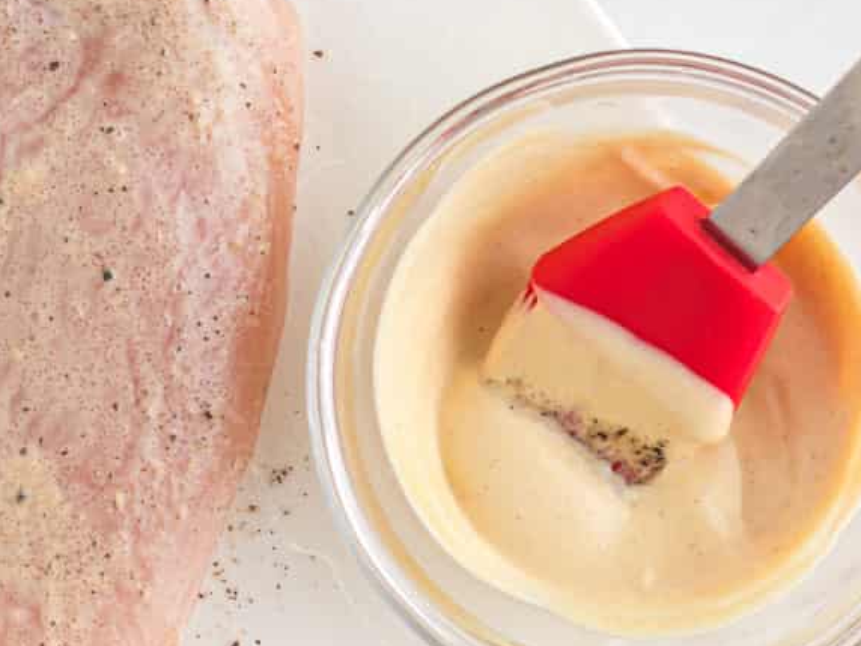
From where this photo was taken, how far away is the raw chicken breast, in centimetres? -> 57.6 centimeters
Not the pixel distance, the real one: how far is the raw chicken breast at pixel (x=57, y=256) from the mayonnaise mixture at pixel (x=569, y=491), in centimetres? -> 9.9 centimeters
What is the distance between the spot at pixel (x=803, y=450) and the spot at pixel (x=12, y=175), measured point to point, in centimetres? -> 14.7 centimeters
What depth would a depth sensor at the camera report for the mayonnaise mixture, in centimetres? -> 55.6 centimeters
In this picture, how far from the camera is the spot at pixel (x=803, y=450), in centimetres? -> 56.2 centimeters
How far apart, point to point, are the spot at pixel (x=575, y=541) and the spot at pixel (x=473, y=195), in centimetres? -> 6.3 centimeters
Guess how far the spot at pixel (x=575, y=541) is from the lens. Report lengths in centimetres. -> 55.8 centimeters
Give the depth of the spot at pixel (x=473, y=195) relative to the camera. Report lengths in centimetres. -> 56.9 centimeters
